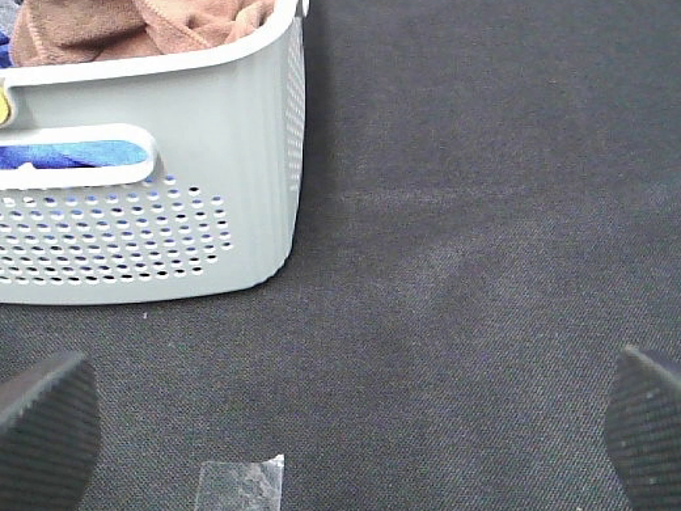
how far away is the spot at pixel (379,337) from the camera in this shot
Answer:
40.8 centimeters
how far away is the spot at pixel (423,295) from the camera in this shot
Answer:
42.7 centimeters
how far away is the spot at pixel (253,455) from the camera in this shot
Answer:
36.5 centimeters
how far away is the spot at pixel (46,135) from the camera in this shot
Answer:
29.4 centimeters
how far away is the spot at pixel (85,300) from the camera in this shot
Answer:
41.4 centimeters
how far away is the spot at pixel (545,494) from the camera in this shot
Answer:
34.9 centimeters
